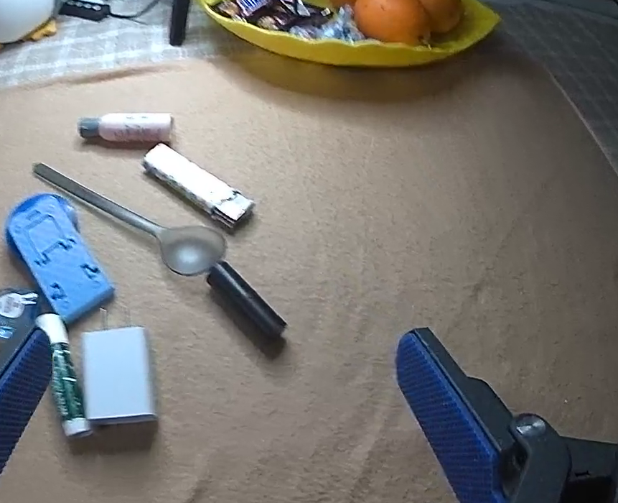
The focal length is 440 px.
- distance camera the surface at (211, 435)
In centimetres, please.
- 21.0 centimetres from the camera.
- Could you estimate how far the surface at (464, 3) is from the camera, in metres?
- About 0.399 metres.
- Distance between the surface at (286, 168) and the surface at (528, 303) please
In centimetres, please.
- Roughly 19.3 centimetres.
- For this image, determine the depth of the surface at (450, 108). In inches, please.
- Somewhere near 14.3 inches.
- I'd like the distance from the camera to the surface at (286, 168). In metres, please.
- I'd say 0.304 metres.
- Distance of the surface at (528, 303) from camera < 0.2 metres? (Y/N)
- N.
